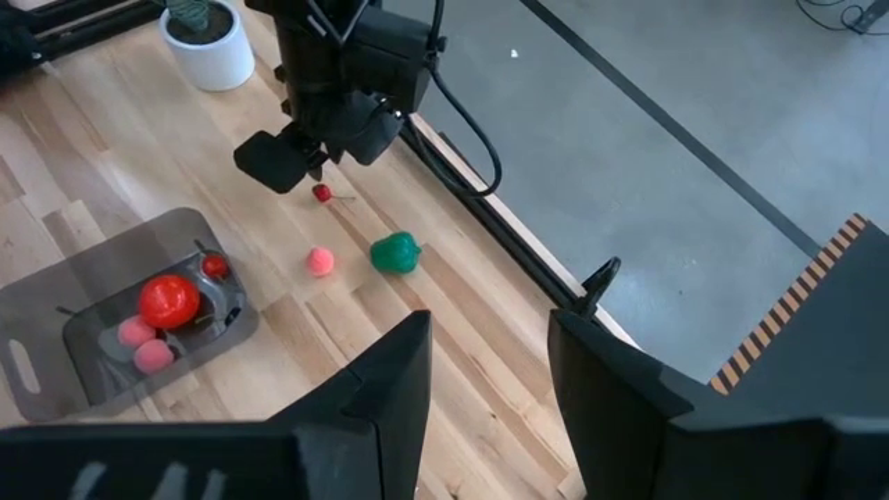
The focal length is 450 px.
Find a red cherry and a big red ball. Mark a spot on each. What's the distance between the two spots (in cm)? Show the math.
Red cherry: at (214, 264), depth ~ 50.0 cm
Big red ball: at (171, 296), depth ~ 45.9 cm
Offset in the image plane ~ 3.9 cm
Depth offset = 50.0 - 45.9 = 4.1 cm
Straight-line distance = sqrt(offset in the image plane**2 + depth offset**2) = sqrt(3.9**2 + 4.1**2) = 5.7 cm
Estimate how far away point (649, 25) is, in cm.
211.5
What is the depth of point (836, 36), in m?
2.23
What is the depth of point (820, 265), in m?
1.65
